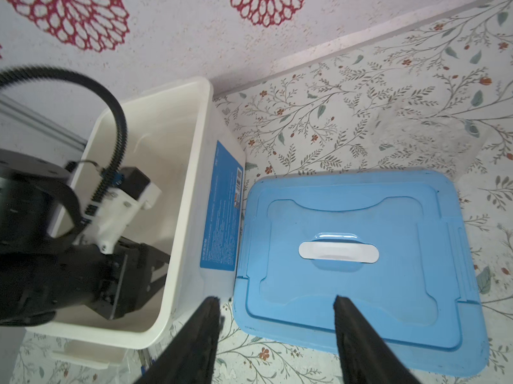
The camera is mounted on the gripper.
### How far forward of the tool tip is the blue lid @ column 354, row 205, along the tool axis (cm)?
22.9 centimetres

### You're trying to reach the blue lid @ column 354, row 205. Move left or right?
right

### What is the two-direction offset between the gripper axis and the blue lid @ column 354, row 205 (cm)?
12.6 centimetres to the right / 9.2 centimetres down

